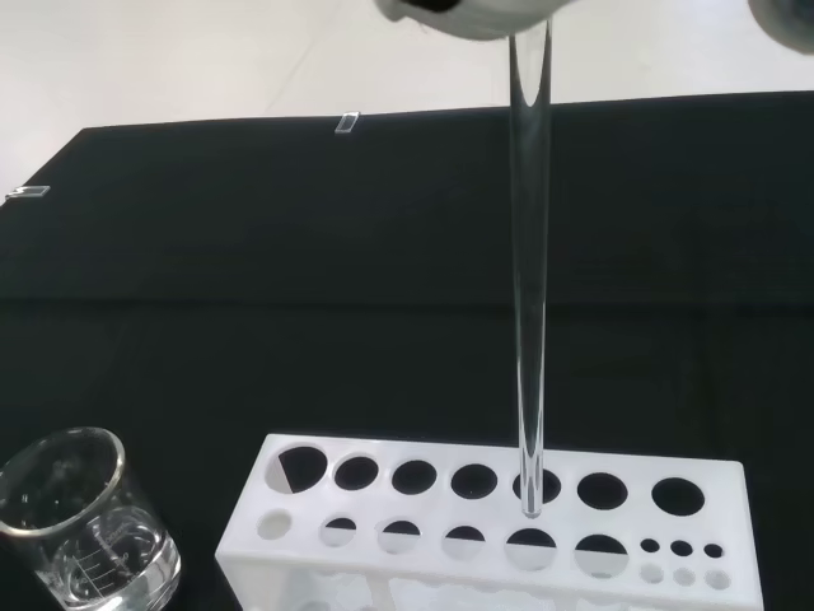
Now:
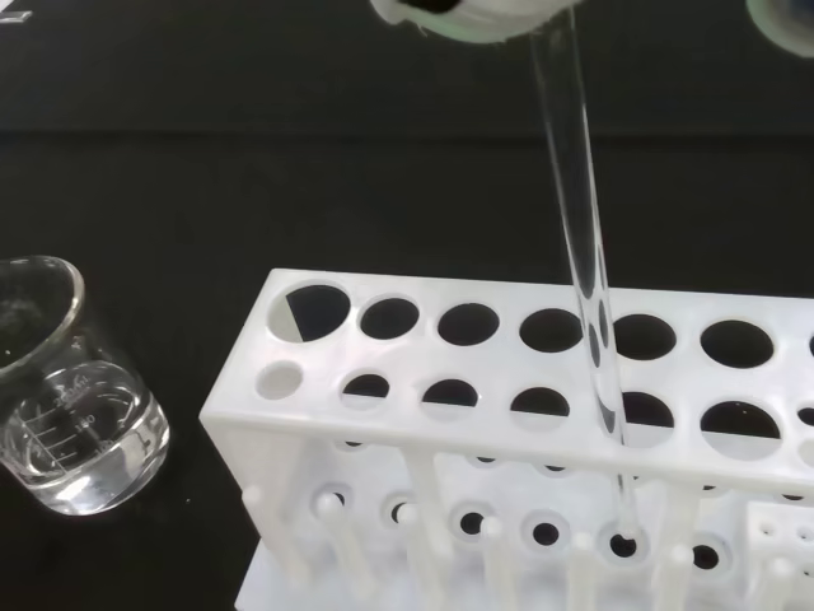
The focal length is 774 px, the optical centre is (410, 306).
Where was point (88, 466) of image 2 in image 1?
[120, 593]
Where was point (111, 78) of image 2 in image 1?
[124, 249]
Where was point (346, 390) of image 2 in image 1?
[324, 531]
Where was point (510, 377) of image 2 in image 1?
[443, 518]
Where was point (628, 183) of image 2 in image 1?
[551, 343]
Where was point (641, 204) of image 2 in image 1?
[561, 361]
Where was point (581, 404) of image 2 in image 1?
[493, 538]
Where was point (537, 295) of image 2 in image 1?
[464, 454]
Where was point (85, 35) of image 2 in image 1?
[101, 208]
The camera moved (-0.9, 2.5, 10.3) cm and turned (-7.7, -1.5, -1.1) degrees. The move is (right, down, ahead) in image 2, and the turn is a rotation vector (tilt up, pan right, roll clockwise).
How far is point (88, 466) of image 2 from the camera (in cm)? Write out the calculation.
Match in image 1: (120, 593)
Lens distortion: small
Corrected for the turn = (120, 593) rotated by (7.7, 1.5, 1.1) degrees = (149, 473)
Parallax in x = 149 - 88 = 61 px
Pixels from centre = 149 - 410 = -261 px
Depth = (focal length * move right - pixels from centre * move ahead) / parallax = (774 * (-0.9) - (-261) * 10.3) / 61 = (-696.6 - (-2688.3)) / 61 = 1991.7 / 61 = 32.7 cm
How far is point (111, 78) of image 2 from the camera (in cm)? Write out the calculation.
Match in image 1: (124, 249)
Lens distortion: small
Corrected for the turn = (124, 249) rotated by (7.7, 1.5, 1.1) degrees = (144, 138)
Parallax in y = 138 - 78 = 60 px
Pixels from centre = 138 - 306 = -168 px
Depth = (focal length * move down - pixels from centre * move ahead) / parallax = (774 * 2.5 - (-168) * 10.3) / 60 = (1935 - (-1730.4)) / 60 = 3665.4 / 60 = 61.1 cm
